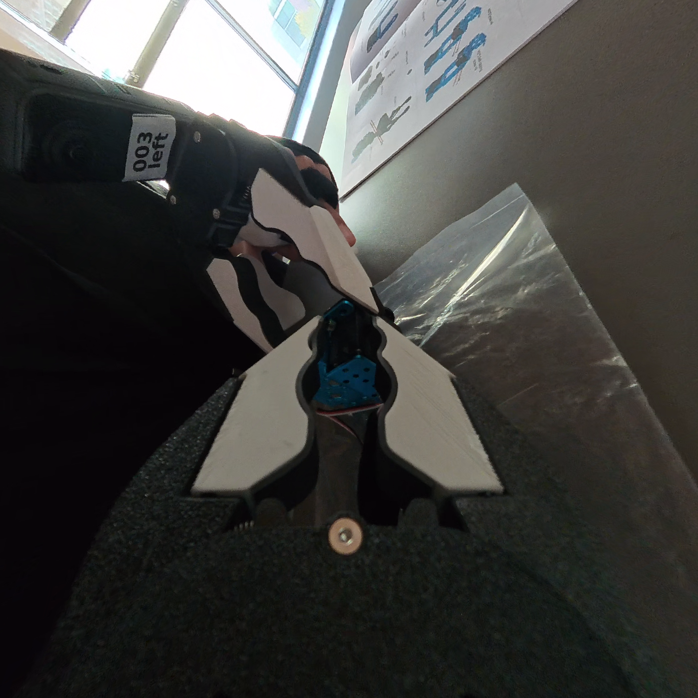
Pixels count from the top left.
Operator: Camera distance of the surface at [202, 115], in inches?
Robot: About 6.7 inches
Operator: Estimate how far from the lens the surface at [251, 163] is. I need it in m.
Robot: About 0.162 meters
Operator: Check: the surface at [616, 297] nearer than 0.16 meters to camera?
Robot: Yes
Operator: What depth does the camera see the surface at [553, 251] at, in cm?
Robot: About 13.7 centimeters
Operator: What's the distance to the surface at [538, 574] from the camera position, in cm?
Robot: About 5.0 centimeters
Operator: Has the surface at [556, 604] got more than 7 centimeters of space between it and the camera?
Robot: No
